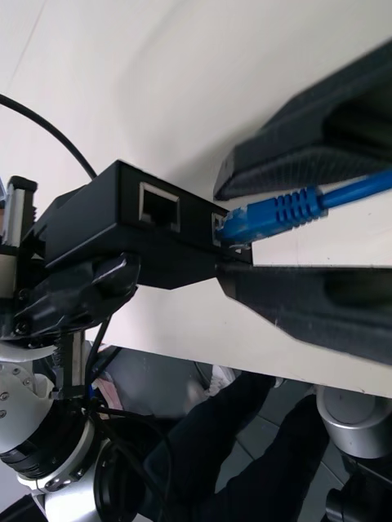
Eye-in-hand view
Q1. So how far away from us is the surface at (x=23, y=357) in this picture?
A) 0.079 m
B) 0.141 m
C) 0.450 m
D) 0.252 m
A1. B)

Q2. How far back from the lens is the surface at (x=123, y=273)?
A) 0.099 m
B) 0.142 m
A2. A)

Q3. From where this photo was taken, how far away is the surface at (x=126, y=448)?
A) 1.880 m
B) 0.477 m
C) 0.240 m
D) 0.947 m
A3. C)

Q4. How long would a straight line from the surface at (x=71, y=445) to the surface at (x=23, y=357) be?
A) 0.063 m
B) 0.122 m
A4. B)

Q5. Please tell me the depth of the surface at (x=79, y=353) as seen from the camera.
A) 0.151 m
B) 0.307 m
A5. A)

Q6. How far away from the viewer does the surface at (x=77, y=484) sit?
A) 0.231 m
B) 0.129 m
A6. A)

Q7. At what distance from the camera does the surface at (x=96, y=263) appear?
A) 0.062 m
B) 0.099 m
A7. B)

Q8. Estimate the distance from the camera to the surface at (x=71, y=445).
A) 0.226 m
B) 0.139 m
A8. A)

